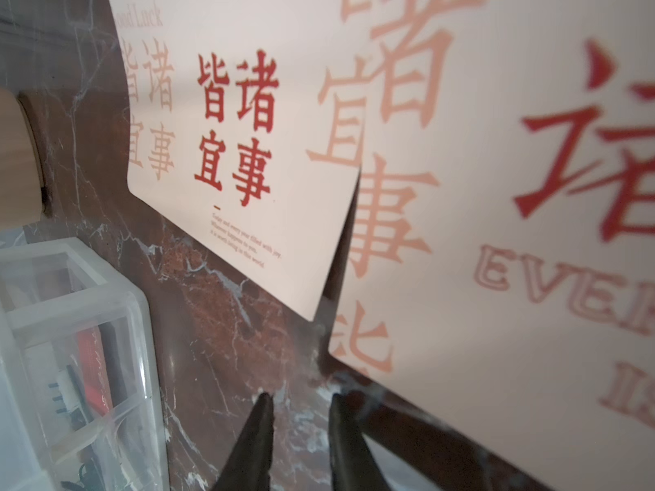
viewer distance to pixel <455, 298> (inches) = 2.7
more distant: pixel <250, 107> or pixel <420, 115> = pixel <250, 107>
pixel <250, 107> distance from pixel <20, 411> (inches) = 7.8
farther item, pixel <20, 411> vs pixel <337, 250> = pixel <20, 411>
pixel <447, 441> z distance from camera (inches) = 3.1
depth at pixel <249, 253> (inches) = 4.1
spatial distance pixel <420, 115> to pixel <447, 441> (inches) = 3.1
